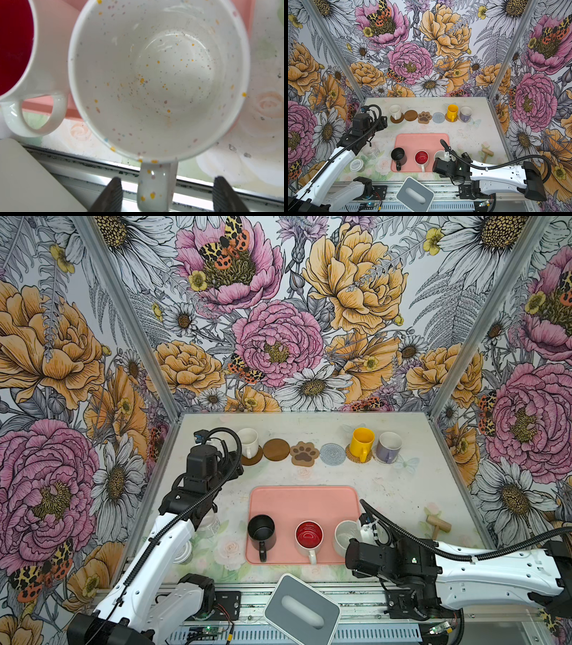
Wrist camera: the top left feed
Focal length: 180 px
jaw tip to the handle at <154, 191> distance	0.6 cm
